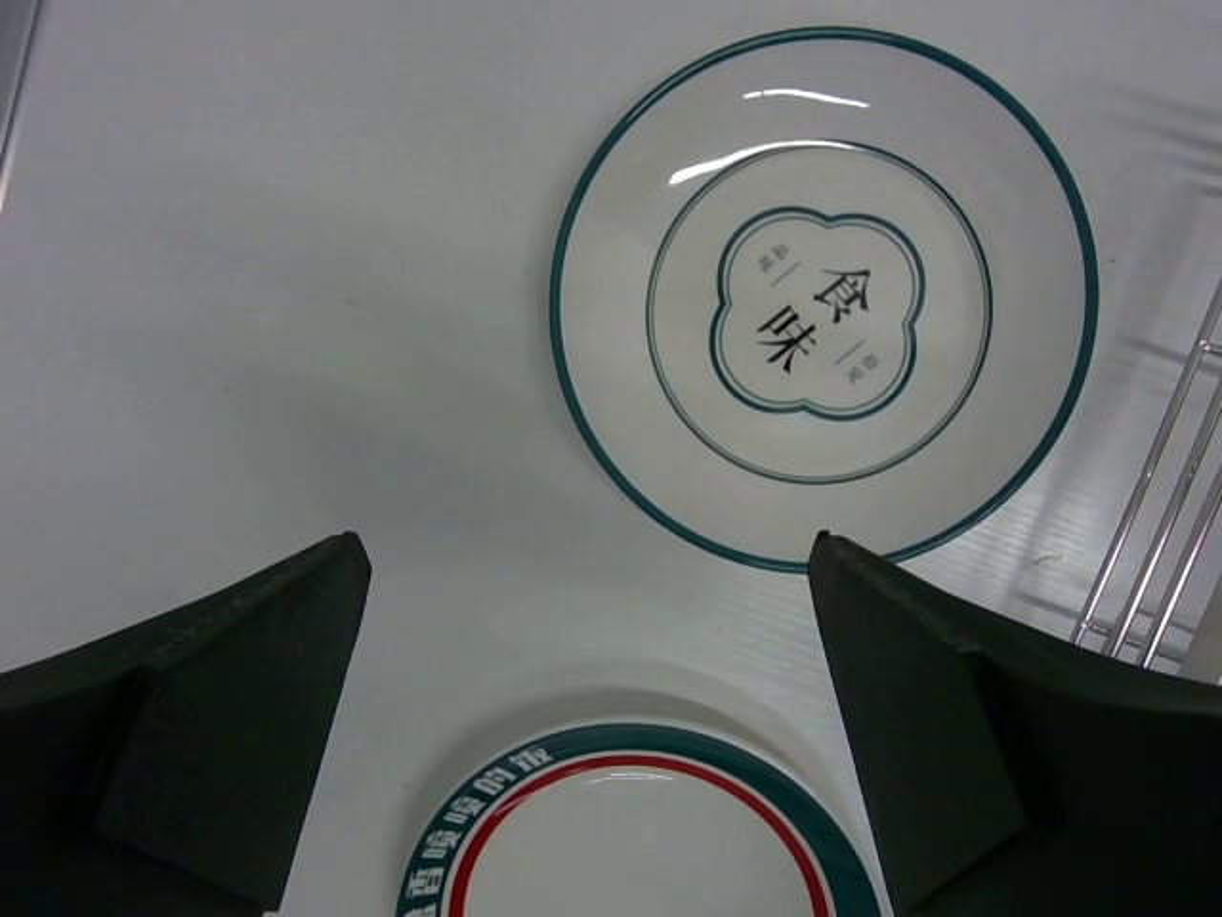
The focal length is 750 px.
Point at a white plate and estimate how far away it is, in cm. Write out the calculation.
Pixel: (825, 285)
Edges: (552, 328), (1095, 265)
Apparent span = √((1095 - 552)² + (328 - 265)²) = 547 px
True span ≈ 20.3 cm
Distance = focal length · true span / apparent span = 750 · 20.3 / 547 = 27.8 cm
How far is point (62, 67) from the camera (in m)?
0.313
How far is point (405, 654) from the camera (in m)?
0.315
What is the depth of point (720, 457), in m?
0.297
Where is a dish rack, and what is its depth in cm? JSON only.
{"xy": [1096, 621], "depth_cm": 29.4}
